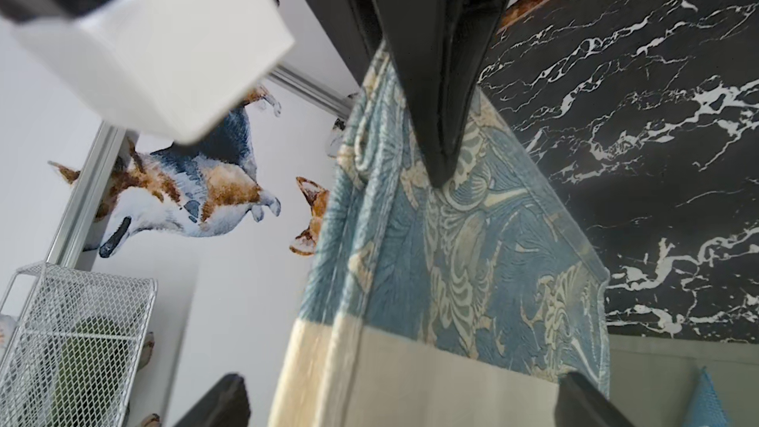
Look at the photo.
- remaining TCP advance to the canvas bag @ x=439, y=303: 3.5 centimeters.
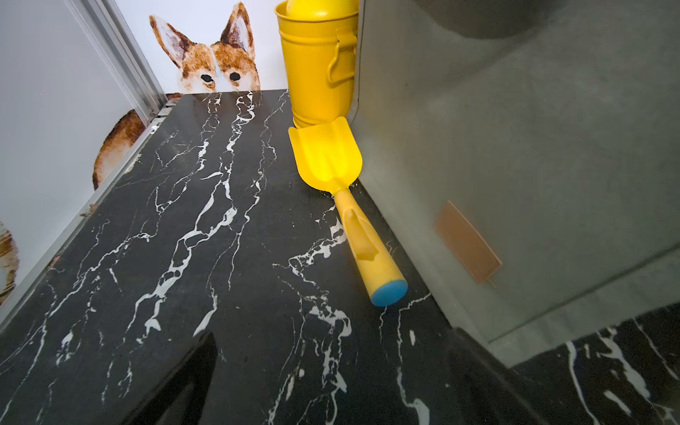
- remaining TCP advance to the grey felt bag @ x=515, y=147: 4.3 centimeters.
